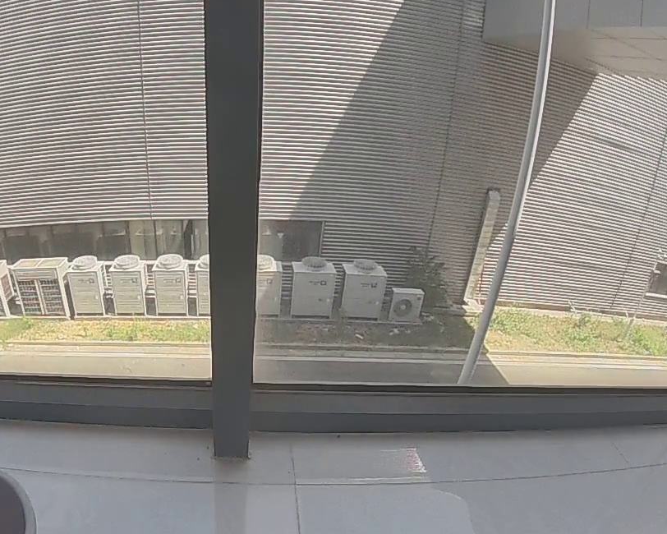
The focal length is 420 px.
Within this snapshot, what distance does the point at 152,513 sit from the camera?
1.889 ft

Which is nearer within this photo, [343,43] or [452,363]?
[343,43]

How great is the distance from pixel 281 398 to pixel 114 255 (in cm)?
43.3

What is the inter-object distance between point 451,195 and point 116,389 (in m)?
0.759

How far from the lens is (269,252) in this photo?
0.780 m

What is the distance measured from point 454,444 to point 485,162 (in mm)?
552

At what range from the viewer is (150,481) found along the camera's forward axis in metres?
0.637

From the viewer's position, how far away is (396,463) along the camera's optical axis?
780 millimetres

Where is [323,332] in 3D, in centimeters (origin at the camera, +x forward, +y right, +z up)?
(86.1, -1.9, -12.9)

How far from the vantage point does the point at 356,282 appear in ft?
2.752

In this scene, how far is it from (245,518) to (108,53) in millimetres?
786

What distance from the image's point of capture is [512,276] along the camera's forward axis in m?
0.895

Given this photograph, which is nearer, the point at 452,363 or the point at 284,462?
the point at 284,462

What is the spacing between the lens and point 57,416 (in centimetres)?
71.3

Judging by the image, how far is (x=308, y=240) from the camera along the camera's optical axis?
0.787 metres

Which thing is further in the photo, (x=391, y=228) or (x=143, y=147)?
(x=391, y=228)

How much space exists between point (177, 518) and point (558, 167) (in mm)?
942

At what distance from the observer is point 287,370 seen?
0.874 m

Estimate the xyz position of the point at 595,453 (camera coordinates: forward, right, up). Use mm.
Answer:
(887, 626, -386)

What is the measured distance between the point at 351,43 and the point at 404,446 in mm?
733

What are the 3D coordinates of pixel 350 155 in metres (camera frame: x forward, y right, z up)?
(0.749, 0.032, 0.189)
